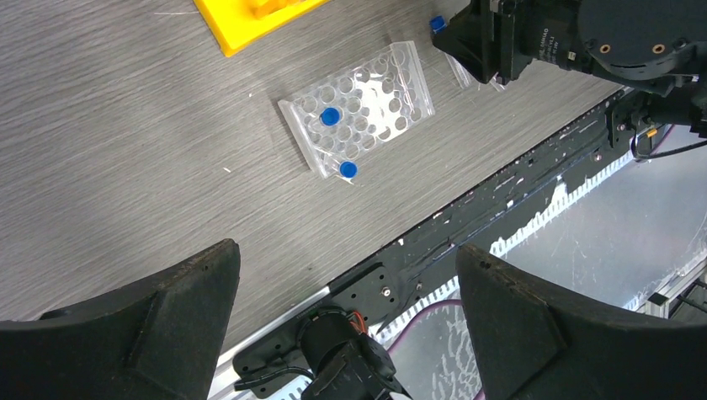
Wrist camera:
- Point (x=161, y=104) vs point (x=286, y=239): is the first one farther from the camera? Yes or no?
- no
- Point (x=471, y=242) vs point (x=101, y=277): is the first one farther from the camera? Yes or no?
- yes
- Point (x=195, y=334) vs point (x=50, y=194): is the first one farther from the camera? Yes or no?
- no
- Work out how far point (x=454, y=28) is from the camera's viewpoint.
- 333 mm
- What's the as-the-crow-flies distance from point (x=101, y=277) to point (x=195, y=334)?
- 267 mm
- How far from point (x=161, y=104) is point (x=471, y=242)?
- 396 mm
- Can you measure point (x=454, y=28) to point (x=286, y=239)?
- 259 mm
